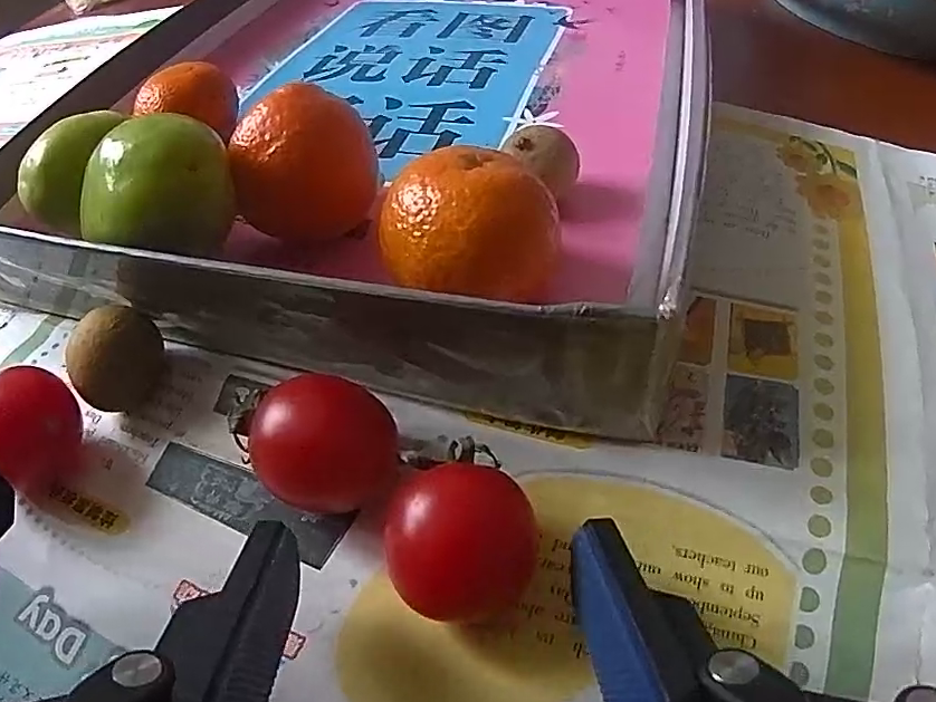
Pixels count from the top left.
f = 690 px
Length of the straight line joining the tomato located at <460, 532> and the larger green fruit located at <156, 190>?
About 10.4 cm.

To grasp the tomato located at <460, 532>, what opening width is needed?
About 2.7 cm.

Of the small brown fruit located at <113, 356> and the tomato located at <460, 532>, which is a longer way from the camera?
The small brown fruit.

